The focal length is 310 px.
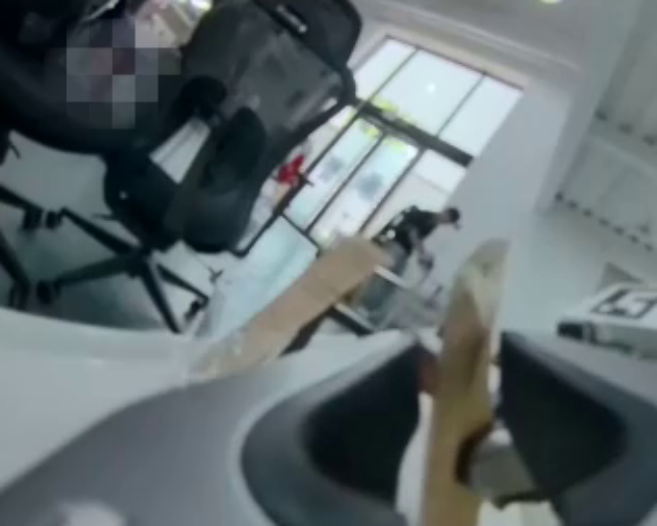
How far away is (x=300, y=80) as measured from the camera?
771 mm

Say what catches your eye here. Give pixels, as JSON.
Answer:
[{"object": "packet", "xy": [462, 356]}]

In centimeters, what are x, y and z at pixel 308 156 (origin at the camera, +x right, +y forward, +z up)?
(-39.2, 521.1, 171.9)

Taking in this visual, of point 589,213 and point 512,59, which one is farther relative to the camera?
point 512,59

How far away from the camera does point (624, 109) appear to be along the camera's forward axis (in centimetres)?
139.1

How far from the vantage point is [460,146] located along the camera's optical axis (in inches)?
162.44

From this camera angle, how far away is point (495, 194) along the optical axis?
363.3 centimetres

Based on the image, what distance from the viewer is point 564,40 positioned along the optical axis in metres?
2.990

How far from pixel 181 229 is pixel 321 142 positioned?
15.504ft

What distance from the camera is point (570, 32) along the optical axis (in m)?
2.933

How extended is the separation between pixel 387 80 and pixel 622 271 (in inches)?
190.98

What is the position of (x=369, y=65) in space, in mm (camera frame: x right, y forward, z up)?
(527, 5181, 3654)

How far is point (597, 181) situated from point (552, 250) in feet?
3.637

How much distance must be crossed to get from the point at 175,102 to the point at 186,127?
0.128m

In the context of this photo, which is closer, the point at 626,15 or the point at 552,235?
the point at 626,15

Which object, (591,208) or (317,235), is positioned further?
(317,235)

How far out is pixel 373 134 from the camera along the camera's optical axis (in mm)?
4820

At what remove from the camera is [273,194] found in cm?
525.2
